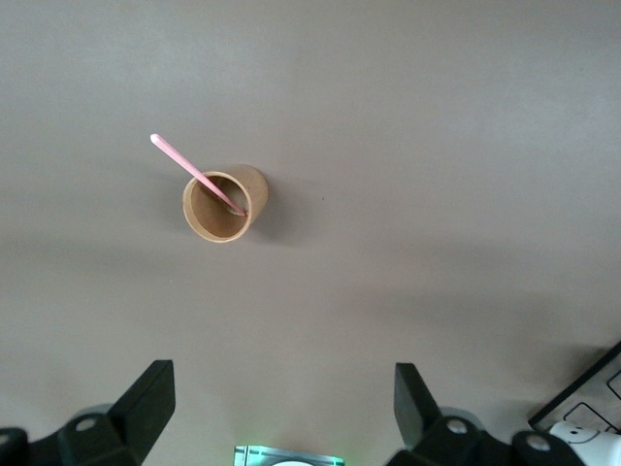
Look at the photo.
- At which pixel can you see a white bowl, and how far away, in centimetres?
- Not in view.
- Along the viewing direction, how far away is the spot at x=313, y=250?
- Approximately 56.5 centimetres.
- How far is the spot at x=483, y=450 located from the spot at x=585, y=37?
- Approximately 58.0 centimetres.
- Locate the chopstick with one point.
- x=196, y=175
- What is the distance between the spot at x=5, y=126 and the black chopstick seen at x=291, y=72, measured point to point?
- Not in frame.
